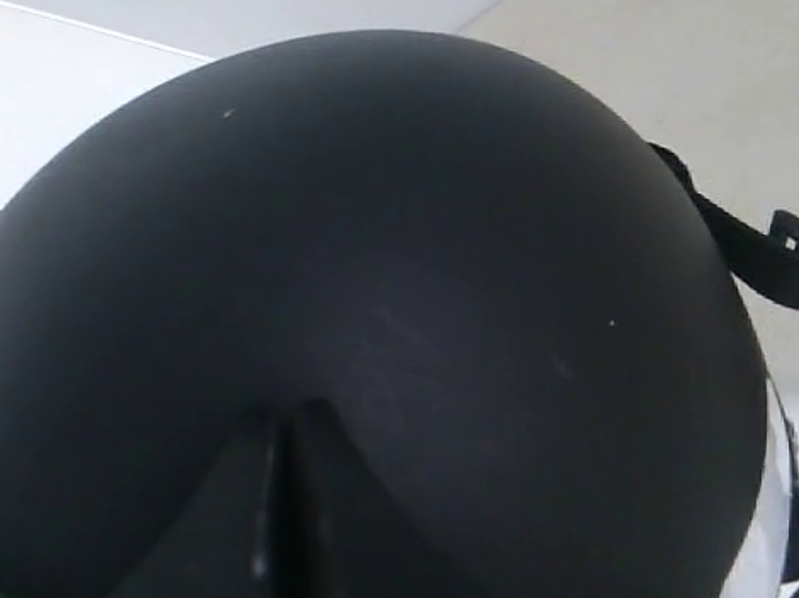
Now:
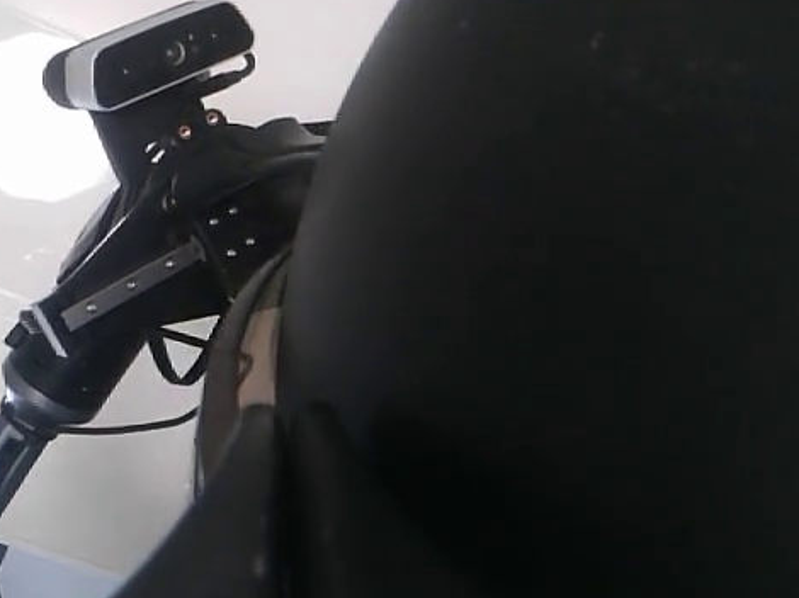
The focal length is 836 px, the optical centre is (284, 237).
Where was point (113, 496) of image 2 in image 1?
out of view
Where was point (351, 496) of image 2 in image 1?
on the gripper
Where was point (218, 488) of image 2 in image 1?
on the gripper
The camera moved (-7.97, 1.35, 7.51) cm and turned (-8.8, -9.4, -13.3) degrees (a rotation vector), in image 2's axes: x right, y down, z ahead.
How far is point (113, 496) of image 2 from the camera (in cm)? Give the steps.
Same point in image 1: out of view, so can't triangulate
Depth ≈ 74.1 cm
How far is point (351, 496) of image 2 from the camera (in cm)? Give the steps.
Same point in image 1: it moves with the camera, so can't triangulate
Depth ≈ 8.9 cm
